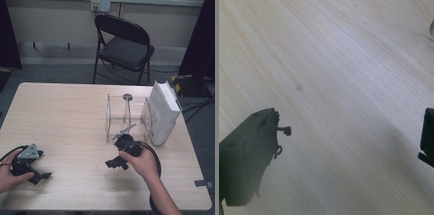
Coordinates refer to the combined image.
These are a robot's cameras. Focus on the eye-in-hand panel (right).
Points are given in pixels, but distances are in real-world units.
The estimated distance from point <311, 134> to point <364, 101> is 4.8 centimetres.
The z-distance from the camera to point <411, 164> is 13.3 centimetres.
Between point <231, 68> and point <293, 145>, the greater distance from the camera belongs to point <231, 68>.
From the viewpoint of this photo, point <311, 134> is 15.3 centimetres away.
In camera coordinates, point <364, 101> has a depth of 14.8 centimetres.
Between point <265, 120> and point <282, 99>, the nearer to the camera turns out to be point <265, 120>.
